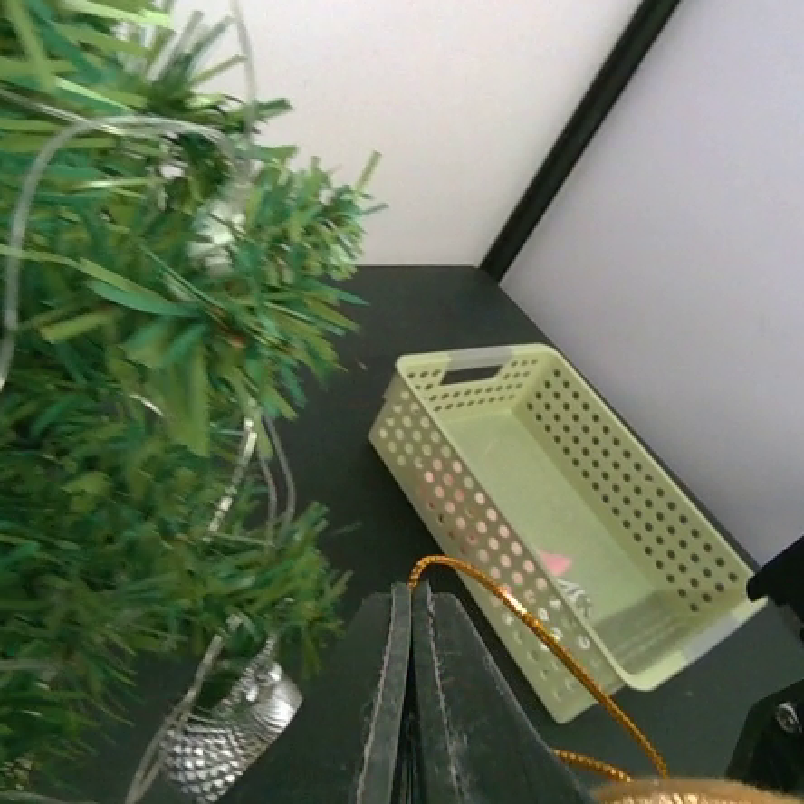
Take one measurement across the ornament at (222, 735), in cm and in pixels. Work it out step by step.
True size ~ 4.5 cm
Opposite edges: (175, 783), (284, 674)
Size in pixels = sqrt((284 - 175)**2 + (783 - 674)**2) = 154 px
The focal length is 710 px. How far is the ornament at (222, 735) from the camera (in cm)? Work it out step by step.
Distance from the camera = focal length * true size / size in pixels = 710 * 4.5 / 154 = 20.7 cm
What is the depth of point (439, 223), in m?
0.887
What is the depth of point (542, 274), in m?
0.968
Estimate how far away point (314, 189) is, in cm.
20.1
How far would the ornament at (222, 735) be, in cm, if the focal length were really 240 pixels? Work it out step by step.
Distance from the camera = focal length * true size / size in pixels = 240 * 4.5 / 154 = 7.0 cm
